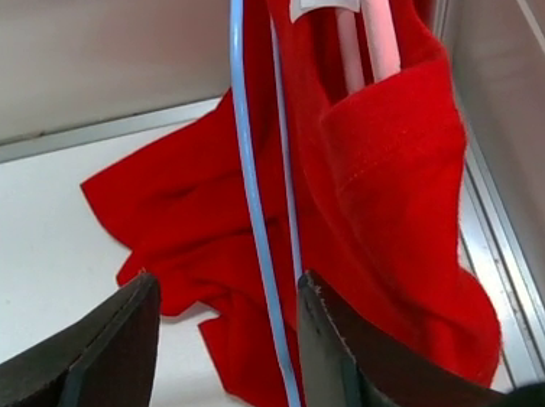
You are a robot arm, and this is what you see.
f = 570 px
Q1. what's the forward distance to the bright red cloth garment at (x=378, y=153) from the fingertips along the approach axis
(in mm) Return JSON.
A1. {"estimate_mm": 11}

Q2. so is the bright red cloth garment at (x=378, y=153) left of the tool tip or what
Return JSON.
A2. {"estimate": false}

